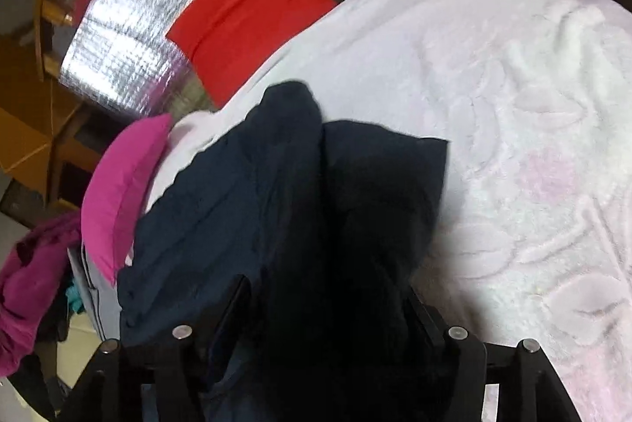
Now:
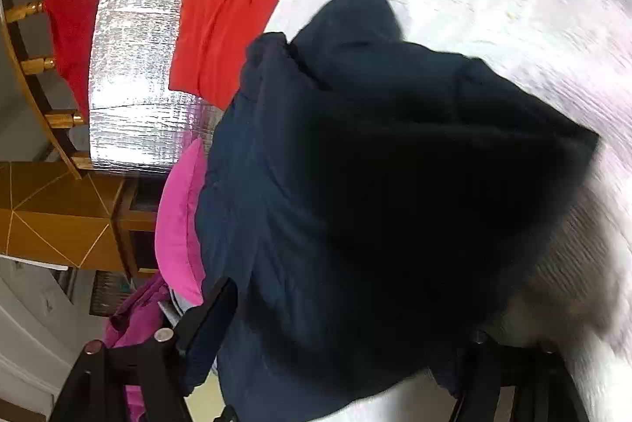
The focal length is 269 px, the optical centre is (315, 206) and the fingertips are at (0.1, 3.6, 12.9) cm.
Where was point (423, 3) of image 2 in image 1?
[480, 204]
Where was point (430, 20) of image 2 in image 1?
[475, 230]
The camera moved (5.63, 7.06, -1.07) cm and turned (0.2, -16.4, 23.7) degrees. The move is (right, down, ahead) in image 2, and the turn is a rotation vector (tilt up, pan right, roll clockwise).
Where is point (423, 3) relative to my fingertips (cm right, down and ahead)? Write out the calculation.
Match in image 1: (480, 204)
Lens distortion: noticeable, but triangulation still works here
With the camera's turn undone = (480, 204) rotated by (-0.2, 16.4, -23.7) degrees = (590, 103)
Parallax in x = 590 − 423 = 167 px
Pixels from centre = 590 − 315 = 275 px
Depth = (focal length × move right − pixels from centre × move ahead) / parallax = (269 × 5.63 − 275 × (-1.07)) / 167 = (1514.47 − (-294.25)) / 167 = 1808.72 / 167 = 10.8 cm
Right of the camera ≈ 5.9 cm
Down from the camera ≈ -11.2 cm
Offset = (right, down, depth) − fingertips = (5.9, -11.2, 10.8) − (0.1, 3.6, 12.9) = (5.8, -14.8, -2.1) cm
Between the fingers? no
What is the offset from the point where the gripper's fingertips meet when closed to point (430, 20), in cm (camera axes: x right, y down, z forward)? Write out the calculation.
Match in image 1: (475, 230)
Lens distortion: noticeable, but triangulation still works here
With the camera's turn undone = (475, 230) rotated by (-0.2, 16.4, -23.7) degrees = (598, 135)
Parallax in x = 598 − 430 = 168 px
Pixels from centre = 598 − 315 = 283 px
Depth = (focal length × move right − pixels from centre × move ahead) / parallax = (269 × 5.63 − 283 × (-1.07)) / 168 = (1514.47 − (-302.81)) / 168 = 1817.28 / 168 = 10.8 cm
Right of the camera ≈ 6.1 cm
Down from the camera ≈ -9.8 cm
Offset = (right, down, depth) − fingertips = (6.1, -9.8, 10.8) − (0.1, 3.6, 12.9) = (6.0, -13.4, -2.1) cm
Between the fingers? no
